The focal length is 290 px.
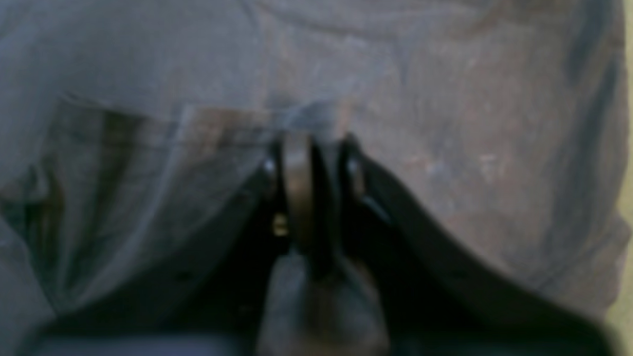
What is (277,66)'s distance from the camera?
130mm

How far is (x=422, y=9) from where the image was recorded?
121 millimetres

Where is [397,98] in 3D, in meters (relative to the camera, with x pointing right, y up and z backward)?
(0.035, 0.034, -0.123)

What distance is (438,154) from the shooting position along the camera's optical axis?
4.77 inches

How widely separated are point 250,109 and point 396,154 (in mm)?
66

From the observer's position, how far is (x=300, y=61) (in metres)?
0.128

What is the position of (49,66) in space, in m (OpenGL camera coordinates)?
(-0.130, 0.054, -0.142)

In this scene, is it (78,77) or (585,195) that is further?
(78,77)

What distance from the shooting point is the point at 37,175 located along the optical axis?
0.131 metres

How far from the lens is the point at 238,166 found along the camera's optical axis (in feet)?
0.400

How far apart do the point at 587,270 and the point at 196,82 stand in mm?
185

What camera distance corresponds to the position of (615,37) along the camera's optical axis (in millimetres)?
111

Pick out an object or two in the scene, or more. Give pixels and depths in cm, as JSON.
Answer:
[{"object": "t-shirt", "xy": [460, 90], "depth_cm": 11.9}]

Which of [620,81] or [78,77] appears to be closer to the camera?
[620,81]

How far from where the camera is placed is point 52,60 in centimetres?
14.2

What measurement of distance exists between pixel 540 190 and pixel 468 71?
0.057 m

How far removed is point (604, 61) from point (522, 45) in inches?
1.29
